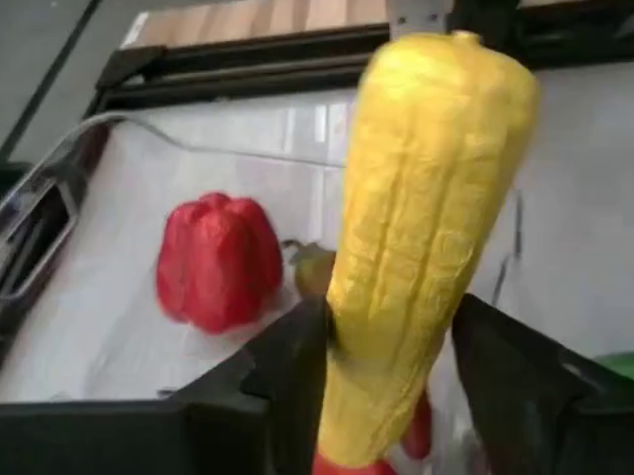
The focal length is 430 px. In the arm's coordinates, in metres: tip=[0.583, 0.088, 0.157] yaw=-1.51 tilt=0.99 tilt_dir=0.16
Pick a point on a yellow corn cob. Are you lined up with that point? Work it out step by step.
Yellow corn cob: pixel (420, 209)
Spot straight below the gripper: (390, 315)
Gap right in the picture ≈ 0.008 m
Gap up in the picture ≈ 0.005 m
Picture right, in the arm's axes = (cos(yaw), sin(yaw)) = (cos(-1.51), sin(-1.51)) = (0.061, -0.998)
Picture up, in the arm's axes = (-sin(yaw), cos(yaw)) = (0.998, 0.061)
Move = gap right * picture right + gap up * picture up = 0.008 * (0.061, -0.998) + 0.005 * (0.998, 0.061) = (0.005, -0.008) m
New position = tip + move = (0.583, 0.088) + (0.005, -0.008) = (0.588, 0.080) m
Length of the move = sqrt(0.005^2 + (-0.008)^2) = 0.009 m
Lined up (within 0.02 m)? 0.009 < 0.02, so yes
